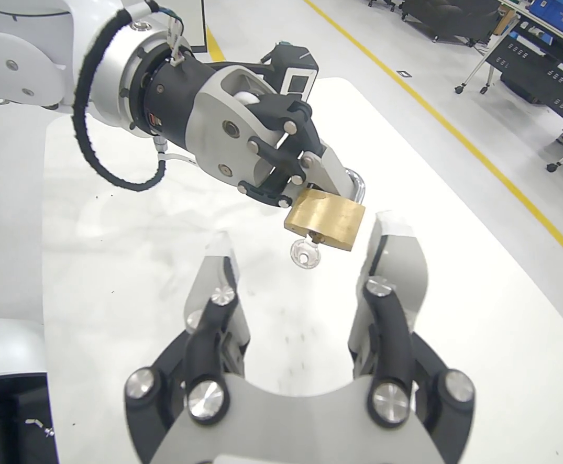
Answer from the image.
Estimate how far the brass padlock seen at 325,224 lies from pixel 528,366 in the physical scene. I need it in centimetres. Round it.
It's about 33 cm.
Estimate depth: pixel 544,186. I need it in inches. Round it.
Around 66 in.
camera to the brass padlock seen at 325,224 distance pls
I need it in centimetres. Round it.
Estimated at 16 cm.
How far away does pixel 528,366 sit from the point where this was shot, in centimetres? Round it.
Close to 27 cm.
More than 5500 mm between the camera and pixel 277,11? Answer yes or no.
no
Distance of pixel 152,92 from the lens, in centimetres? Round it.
Approximately 16 cm.
